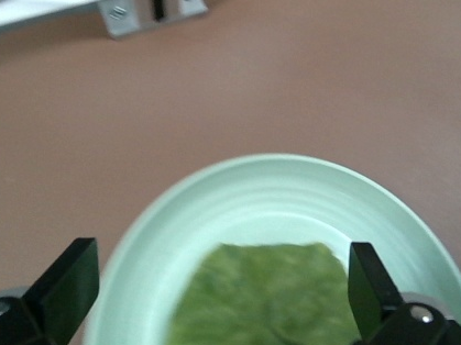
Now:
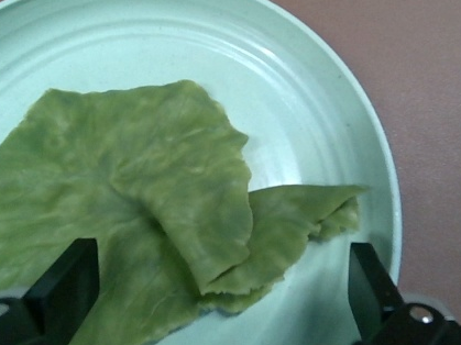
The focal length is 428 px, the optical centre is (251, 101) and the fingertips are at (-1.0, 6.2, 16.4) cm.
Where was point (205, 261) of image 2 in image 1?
out of view
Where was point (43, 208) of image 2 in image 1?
[223, 343]
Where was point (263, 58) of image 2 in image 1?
[371, 226]
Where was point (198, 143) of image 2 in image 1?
[332, 296]
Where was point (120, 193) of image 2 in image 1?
[280, 336]
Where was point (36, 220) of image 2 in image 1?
out of view
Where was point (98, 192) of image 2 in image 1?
[262, 334]
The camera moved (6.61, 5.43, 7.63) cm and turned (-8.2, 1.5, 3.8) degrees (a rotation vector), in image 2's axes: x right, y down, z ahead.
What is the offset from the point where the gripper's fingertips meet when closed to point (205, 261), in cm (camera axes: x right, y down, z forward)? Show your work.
Same point in image 1: out of view, so can't triangulate
Depth ≈ 14.4 cm
Right of the camera = (x - centre x) · depth / focal length = (205 - 251) · 14.4 / 428 = -1.5 cm
Down from the camera = (y - centre y) · depth / focal length = (261 - 101) · 14.4 / 428 = 5.4 cm
From the fingertips = (right, down, depth) - fingertips = (-1.5, 5.4, 14.4) - (-1.0, 6.2, 16.4) = (-0.5, -0.8, -2.0) cm
Is that point where the fingertips would close? yes
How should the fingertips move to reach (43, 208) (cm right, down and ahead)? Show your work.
Same point in image 1: (223, 343)
Lens distortion: small
With the camera's turn undone = (223, 343) rotated by (8.2, -1.5, -3.8) degrees = (227, 270)
Disparity in x = 227 - 43 = 184 px
Pixels from centre = 227 - 251 = -24 px
Depth = (focal length · move right - pixels from centre · move ahead) / disparity = (428 · 6.61 - (-24) · 7.63) / 184 = (2829.08 - (-183.12)) / 184 = 3012.2 / 184 = 16.4 cm
Right of the camera = (x - centre x) · depth / focal length = (43 - 251) · 16.4 / 428 = -8.0 cm
Down from the camera = (y - centre y) · depth / focal length = (208 - 101) · 16.4 / 428 = 4.1 cm
From the fingertips = (right, down, depth) - fingertips = (-8.0, 4.1, 16.4) - (-1.0, 6.2, 16.4) = (-7.0, -2.1, 0.0) cm
Is that point where the fingertips would close? no
